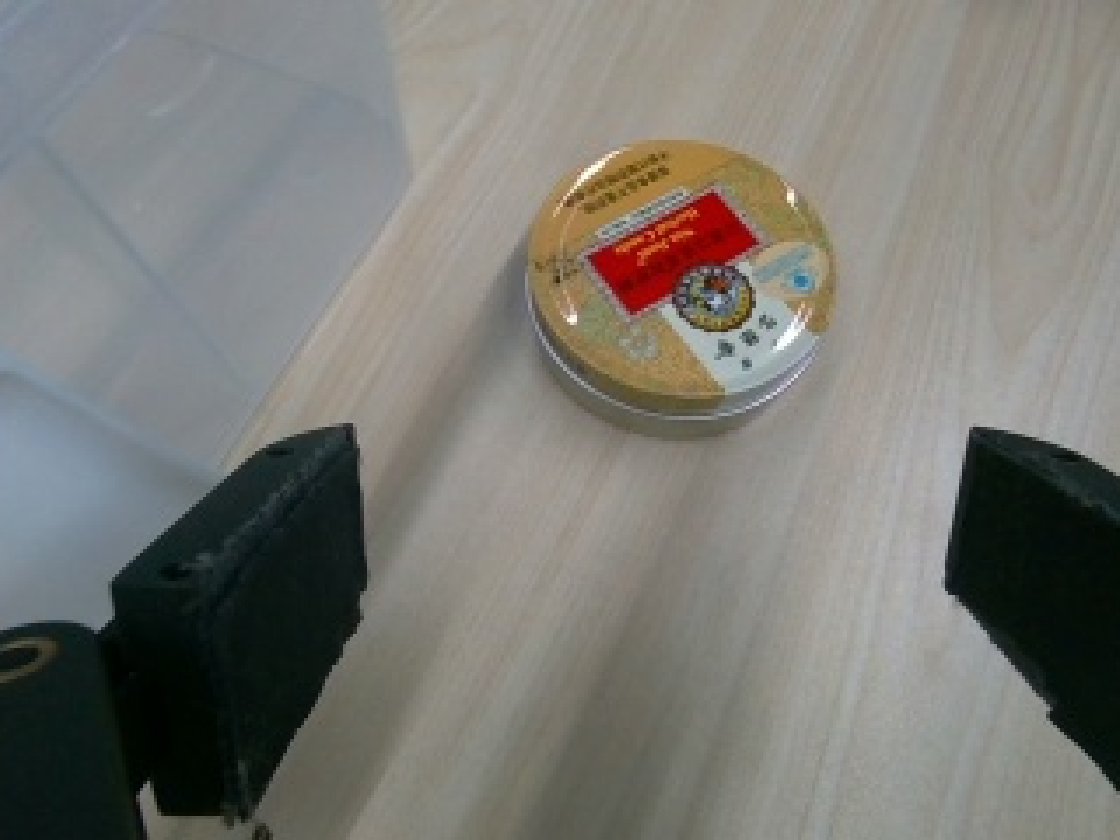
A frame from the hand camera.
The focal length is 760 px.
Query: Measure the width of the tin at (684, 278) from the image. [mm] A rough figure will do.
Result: 68 mm
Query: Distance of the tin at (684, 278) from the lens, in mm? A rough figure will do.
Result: 169 mm
